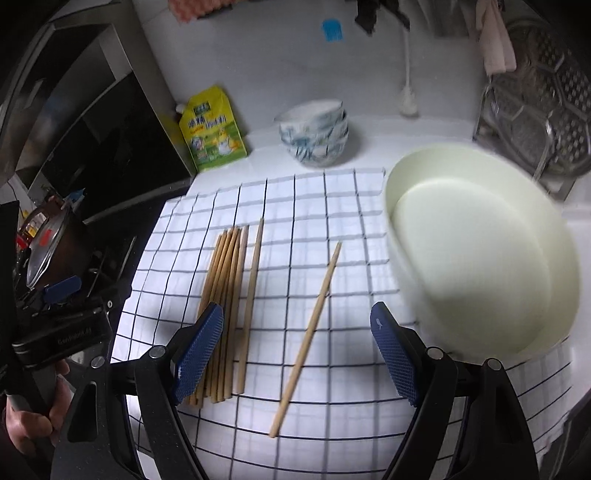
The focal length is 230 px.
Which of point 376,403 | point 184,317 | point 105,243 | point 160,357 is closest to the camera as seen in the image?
point 160,357

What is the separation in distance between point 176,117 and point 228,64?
165mm

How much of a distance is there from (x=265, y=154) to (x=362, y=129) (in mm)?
216

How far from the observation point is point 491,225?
0.223 metres

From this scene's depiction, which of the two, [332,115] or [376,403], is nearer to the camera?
[376,403]

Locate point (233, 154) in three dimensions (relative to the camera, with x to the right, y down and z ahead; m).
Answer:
(-0.138, -0.213, 0.452)

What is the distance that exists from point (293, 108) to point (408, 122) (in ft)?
0.820

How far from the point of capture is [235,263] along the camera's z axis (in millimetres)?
298

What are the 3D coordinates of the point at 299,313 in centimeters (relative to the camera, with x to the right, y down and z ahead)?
(0.3, 6.8, 24.6)

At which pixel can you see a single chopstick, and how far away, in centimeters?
[308, 338], 22.7 centimeters

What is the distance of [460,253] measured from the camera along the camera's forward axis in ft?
0.711

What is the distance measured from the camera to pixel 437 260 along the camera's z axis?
0.220 meters

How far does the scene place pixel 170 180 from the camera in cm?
45.6

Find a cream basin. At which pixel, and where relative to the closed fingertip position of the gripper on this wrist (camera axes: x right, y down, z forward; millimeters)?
[477,255], offset (215, -32, 80)

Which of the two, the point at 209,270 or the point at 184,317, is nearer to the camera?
the point at 184,317

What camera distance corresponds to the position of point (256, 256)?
0.299 metres

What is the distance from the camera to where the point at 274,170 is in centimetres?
41.3

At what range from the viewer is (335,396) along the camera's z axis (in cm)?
18.8

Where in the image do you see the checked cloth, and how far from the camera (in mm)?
[332, 207], 323 mm

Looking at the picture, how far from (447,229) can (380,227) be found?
0.092 meters
